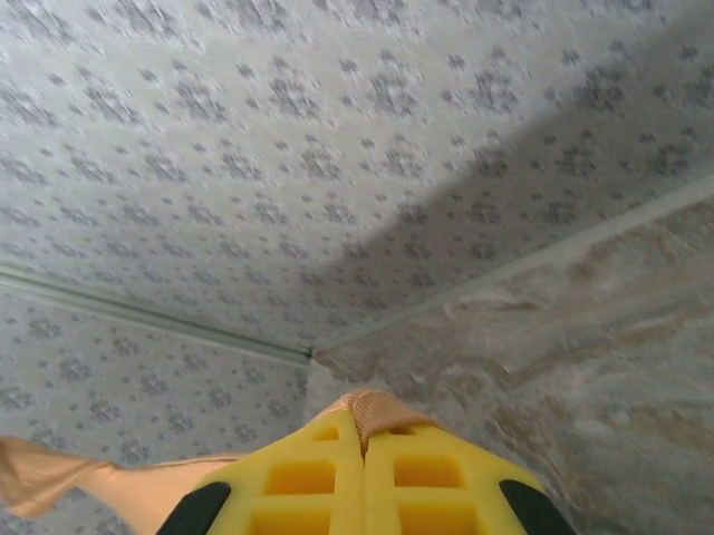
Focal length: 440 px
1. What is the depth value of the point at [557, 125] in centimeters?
Around 39.2 centimeters.
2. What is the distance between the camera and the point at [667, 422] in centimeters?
Around 38.2 centimeters.
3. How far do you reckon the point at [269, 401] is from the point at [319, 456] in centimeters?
Around 90.4 centimeters.
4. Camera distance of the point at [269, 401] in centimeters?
Around 92.0 centimeters.
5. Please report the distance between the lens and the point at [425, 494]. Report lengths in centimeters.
Around 6.1 centimeters.
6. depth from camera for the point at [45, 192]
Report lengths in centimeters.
Around 52.3 centimeters.
